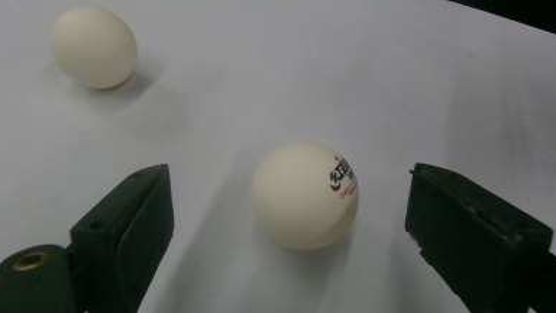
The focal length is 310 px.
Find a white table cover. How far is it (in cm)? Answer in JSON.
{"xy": [255, 68], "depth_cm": 19.5}
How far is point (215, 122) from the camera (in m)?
0.16
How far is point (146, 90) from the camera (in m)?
0.17
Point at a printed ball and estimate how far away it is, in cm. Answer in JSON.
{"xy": [306, 197], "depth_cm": 10.0}
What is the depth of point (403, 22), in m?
0.25
